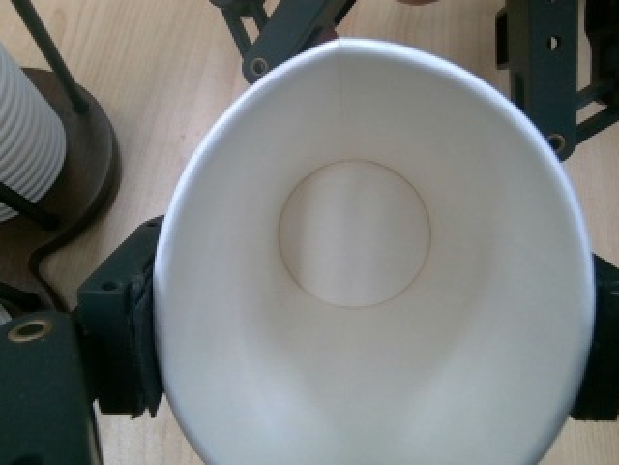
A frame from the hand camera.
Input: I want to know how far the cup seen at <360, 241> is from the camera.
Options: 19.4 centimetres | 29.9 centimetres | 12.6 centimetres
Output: 12.6 centimetres
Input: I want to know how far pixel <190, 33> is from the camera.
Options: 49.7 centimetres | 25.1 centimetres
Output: 25.1 centimetres
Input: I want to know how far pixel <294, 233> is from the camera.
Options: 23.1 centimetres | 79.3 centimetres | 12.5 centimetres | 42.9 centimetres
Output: 12.5 centimetres
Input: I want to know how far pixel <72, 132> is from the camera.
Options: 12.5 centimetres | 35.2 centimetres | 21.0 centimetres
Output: 21.0 centimetres
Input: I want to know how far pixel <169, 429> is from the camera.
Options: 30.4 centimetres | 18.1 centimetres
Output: 18.1 centimetres
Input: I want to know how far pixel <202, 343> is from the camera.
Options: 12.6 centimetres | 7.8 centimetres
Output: 7.8 centimetres
